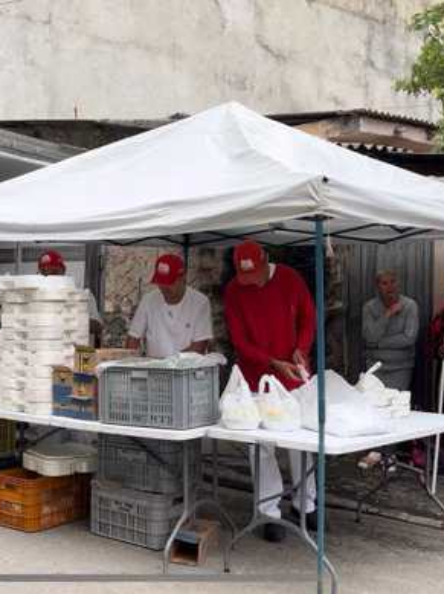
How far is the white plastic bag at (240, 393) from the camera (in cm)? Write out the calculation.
Opposite edges: (236, 364), (236, 430)
Actual span ≈ 37.8 cm
Span in the image = 430 − 364 = 66 px
Focal length ≈ 830 px
Distance = focal length × actual span / span in the image = 830 × 37.8 / 66 = 475.4 cm
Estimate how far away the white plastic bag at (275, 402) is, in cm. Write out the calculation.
Opposite edges: (273, 375), (273, 430)
Actual span ≈ 31.8 cm
Span in the image = 430 − 375 = 55 px
Distance = focal length × actual span / span in the image = 830 × 31.8 / 55 = 479.9 cm
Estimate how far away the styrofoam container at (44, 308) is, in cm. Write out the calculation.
Opposite edges: (27, 307), (66, 307)
Actual span ≈ 26.4 cm
Span in the image = 66 − 27 = 39 px
Distance = focal length × actual span / span in the image = 830 × 26.4 / 39 = 561.8 cm
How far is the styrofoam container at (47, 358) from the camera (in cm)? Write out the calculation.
Opposite edges: (27, 358), (72, 357)
Actual span ≈ 29.9 cm
Span in the image = √((72 − 27)² + (358 − 357)²) = 45 px
Distance = focal length × actual span / span in the image = 830 × 29.9 / 45 = 551.5 cm
